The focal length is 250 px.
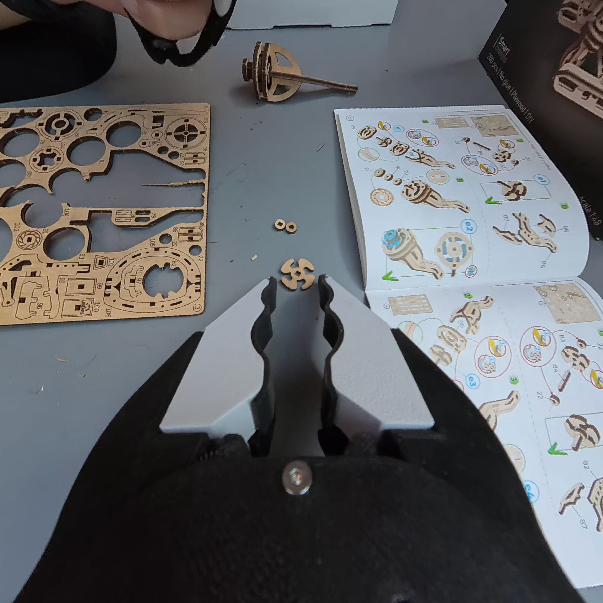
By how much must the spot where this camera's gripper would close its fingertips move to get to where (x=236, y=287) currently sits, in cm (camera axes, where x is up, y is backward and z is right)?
(-0.5, -0.4, -3.8)

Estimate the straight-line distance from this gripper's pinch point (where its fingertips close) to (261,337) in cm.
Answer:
6.0

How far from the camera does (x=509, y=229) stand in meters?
0.16

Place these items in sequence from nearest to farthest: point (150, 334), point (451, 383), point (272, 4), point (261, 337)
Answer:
point (451, 383) < point (261, 337) < point (150, 334) < point (272, 4)

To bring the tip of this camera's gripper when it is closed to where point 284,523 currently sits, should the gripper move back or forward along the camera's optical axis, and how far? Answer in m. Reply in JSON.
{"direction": "back", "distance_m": 0.109}

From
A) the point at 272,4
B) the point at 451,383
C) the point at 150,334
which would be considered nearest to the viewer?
the point at 451,383

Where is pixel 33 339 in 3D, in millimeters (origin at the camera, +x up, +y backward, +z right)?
(-22, -143, -152)

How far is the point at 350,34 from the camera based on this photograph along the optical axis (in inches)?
9.06

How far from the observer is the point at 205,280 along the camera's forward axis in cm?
15.8

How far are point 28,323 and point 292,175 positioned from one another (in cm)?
18.1

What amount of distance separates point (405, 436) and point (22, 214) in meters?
0.23

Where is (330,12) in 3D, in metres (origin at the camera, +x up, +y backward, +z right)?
(0.254, -0.222, 0.025)

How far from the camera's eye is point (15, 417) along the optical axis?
13.2 cm

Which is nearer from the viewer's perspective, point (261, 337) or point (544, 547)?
point (544, 547)

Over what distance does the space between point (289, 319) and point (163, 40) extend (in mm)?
161

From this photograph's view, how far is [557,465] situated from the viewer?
0.13 metres

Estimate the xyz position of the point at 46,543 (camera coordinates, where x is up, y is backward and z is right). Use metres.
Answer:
(-0.112, -0.118, -0.118)

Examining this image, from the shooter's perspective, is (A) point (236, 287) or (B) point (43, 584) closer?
(B) point (43, 584)

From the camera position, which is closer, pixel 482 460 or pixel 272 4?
pixel 482 460

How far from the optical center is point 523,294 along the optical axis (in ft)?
0.51

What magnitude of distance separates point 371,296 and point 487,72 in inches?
9.38

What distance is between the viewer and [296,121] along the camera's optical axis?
0.20m

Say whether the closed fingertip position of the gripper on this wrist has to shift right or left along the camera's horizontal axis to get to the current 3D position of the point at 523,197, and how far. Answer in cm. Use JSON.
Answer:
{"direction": "right", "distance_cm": 14.5}

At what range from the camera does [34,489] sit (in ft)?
0.40

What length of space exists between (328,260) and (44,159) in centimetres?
21.2

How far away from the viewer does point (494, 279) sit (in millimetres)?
161

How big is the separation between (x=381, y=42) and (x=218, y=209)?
0.723 ft
